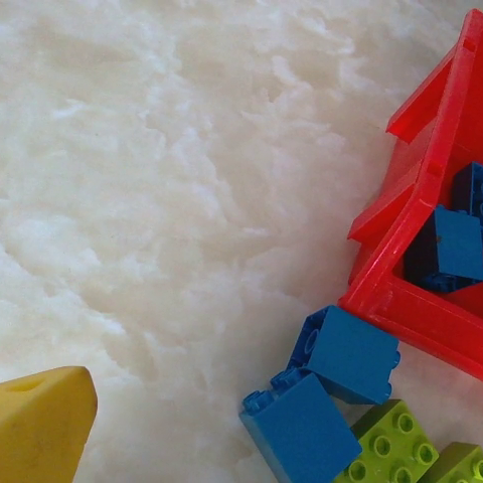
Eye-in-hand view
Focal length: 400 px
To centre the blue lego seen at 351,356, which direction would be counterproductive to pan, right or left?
Left.

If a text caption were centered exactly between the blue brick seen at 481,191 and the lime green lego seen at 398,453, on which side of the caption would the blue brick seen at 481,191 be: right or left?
Right.

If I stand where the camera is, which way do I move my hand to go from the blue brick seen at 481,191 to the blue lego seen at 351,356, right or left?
Left.

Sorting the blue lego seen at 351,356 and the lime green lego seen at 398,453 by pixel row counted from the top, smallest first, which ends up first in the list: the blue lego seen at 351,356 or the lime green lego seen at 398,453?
The blue lego.

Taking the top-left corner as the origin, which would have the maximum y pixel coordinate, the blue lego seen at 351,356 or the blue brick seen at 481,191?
The blue lego.

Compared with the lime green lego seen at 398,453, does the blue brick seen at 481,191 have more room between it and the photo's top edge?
No.

